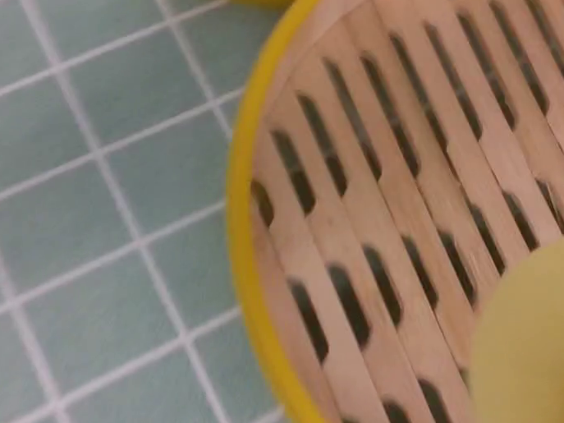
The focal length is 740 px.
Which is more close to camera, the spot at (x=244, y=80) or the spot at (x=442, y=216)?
spot at (x=442, y=216)
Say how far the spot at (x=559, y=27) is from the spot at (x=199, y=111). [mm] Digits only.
147
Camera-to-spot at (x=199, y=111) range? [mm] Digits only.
303
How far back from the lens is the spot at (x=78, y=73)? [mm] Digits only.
308
